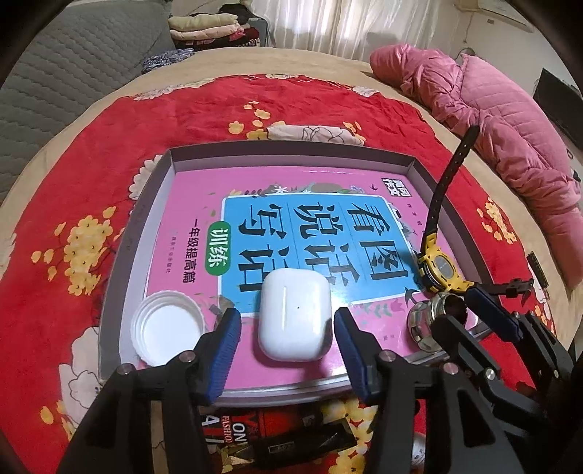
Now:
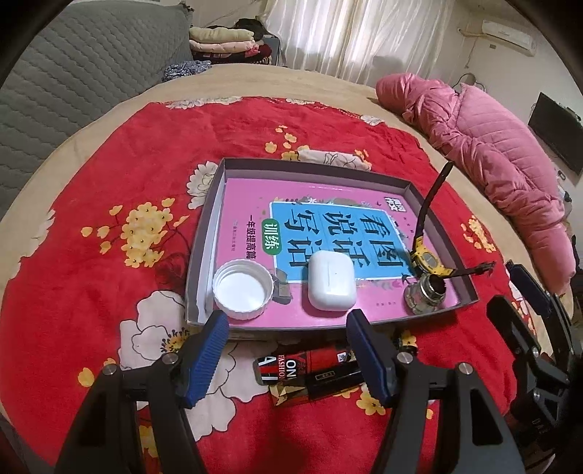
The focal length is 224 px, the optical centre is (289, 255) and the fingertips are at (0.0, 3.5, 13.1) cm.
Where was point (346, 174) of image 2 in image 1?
[330, 152]
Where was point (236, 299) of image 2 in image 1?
[164, 344]
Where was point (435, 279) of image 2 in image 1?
[453, 302]
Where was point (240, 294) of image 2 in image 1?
[168, 336]
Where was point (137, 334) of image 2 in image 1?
[74, 379]
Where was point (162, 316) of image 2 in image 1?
[93, 360]
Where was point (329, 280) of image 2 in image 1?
[286, 315]
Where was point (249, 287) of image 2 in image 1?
[181, 326]
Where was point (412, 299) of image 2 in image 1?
[417, 331]
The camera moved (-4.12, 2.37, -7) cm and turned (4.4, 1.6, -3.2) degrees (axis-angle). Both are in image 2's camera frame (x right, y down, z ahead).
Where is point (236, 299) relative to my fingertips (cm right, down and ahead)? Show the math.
In image 1: (164, 344)
Lens distortion: too large to triangulate
Depth by eye ≈ 18.0 cm
Right of the camera ≈ -4.3 cm
Down from the camera ≈ 3.7 cm
Offset = (right, down, depth) - fingertips = (-4.3, 3.7, 18.0) - (0.0, 3.5, 13.1) = (-4.3, 0.2, 4.9) cm
Between the fingers? no
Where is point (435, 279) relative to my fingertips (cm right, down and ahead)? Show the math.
In image 1: (453, 302)
Lens distortion: too large to triangulate
Depth by eye ≈ 19.2 cm
Right of the camera ≈ 14.9 cm
Down from the camera ≈ 2.5 cm
Offset = (right, down, depth) - fingertips = (14.9, 2.5, 19.2) - (0.0, 3.5, 13.1) = (14.9, -1.0, 6.1) cm
Between the fingers? no
